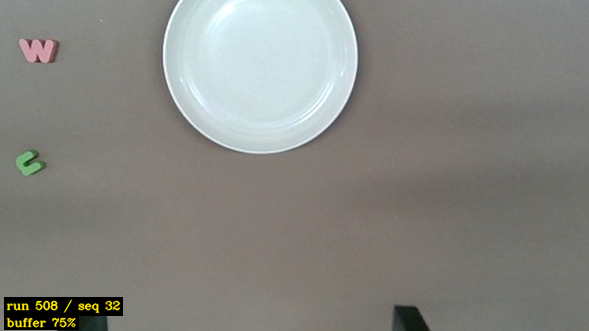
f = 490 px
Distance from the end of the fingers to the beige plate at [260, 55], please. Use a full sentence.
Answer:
The beige plate at [260, 55] is located 38.2 cm from the end effector's fingertips.
